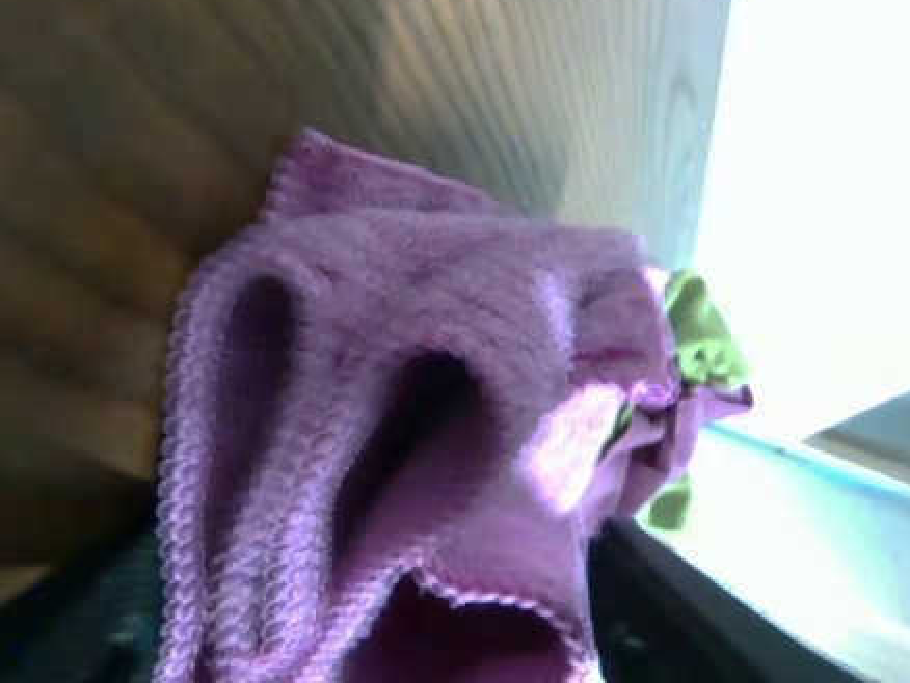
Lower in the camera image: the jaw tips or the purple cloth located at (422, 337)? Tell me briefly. In the camera image, the jaw tips appear lower than the purple cloth located at (422, 337).
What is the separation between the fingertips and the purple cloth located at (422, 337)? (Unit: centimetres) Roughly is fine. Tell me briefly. My estimate: 3 centimeters.
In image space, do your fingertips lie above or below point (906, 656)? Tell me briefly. The fingertips appear above point (906, 656) in the image.
